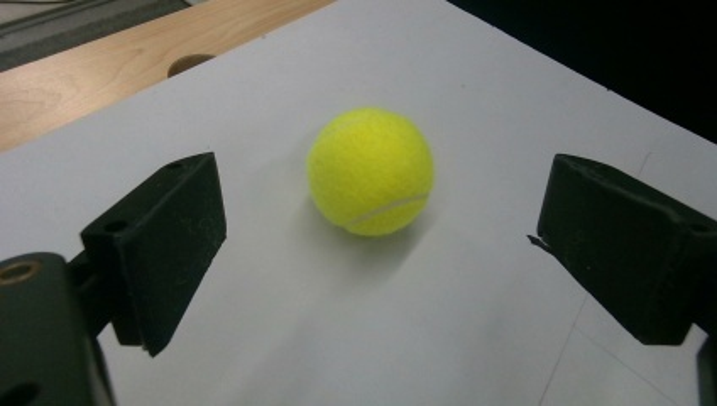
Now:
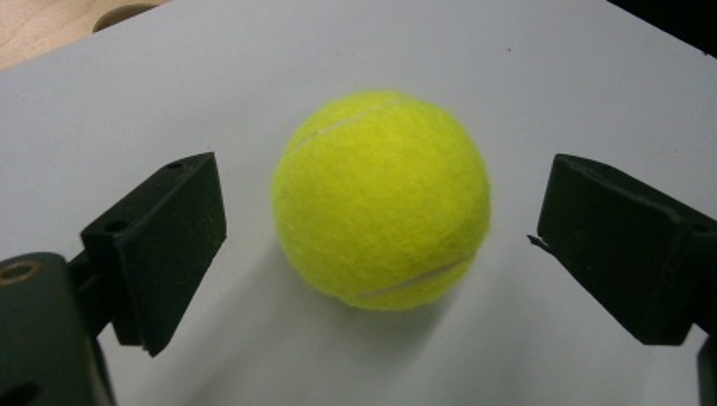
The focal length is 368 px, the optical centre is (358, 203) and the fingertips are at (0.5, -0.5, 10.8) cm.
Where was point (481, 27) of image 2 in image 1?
[444, 70]
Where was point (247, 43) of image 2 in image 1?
[279, 81]
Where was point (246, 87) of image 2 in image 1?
[279, 110]
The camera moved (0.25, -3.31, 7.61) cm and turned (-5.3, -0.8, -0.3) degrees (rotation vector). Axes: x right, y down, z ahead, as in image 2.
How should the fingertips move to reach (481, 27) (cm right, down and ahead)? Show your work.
Match in image 1: (444, 70)
Lens distortion: small
Without the rotation = (444, 70) rotated by (5.3, 0.8, 0.3) degrees = (454, 30)
Disparity in x = 454 − 481 = -27 px
Pixels from centre = 454 − 358 = 96 px
Depth = (focal length × move right − pixels from centre × move ahead) ÷ disparity = (368 × 0.25 − 96 × 7.61) ÷ (-27) = (92 − 730.56) ÷ (-27) = -638.56 ÷ (-27) = 23.7 cm
Right of the camera = (x − centre x) × depth ÷ focal length = (481 − 358) × 23.7 ÷ 368 = 7.9 cm
Down from the camera = (y − centre y) × depth ÷ focal length = (27 − 203) × 23.7 ÷ 368 = -11.3 cm
From the fingertips = (right, down, depth) − fingertips = (7.9, -11.3, 23.7) − (0.5, -0.5, 10.8) = (7.4, -10.8, 12.9) cm
Would closing now pinch that exact spot? no
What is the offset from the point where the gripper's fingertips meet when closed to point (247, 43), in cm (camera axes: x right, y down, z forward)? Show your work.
Match in image 1: (279, 81)
Lens distortion: small
Without the rotation = (279, 81) rotated by (5.3, 0.8, 0.3) degrees = (282, 42)
Disparity in x = 282 − 247 = 35 px
Pixels from centre = 282 − 358 = -76 px
Depth = (focal length × move right − pixels from centre × move ahead) ÷ disparity = (368 × 0.25 − (-76) × 7.61) ÷ 35 = (92 − (-578.36)) ÷ 35 = 670.36 ÷ 35 = 19.2 cm
Right of the camera = (x − centre x) × depth ÷ focal length = (247 − 358) × 19.2 ÷ 368 = -5.8 cm
Down from the camera = (y − centre y) × depth ÷ focal length = (43 − 203) × 19.2 ÷ 368 = -8.3 cm
From the fingertips = (right, down, depth) − fingertips = (-5.8, -8.3, 19.2) − (0.5, -0.5, 10.8) = (-6.3, -7.8, 8.4) cm
Would closing now pinch that exact spot? no
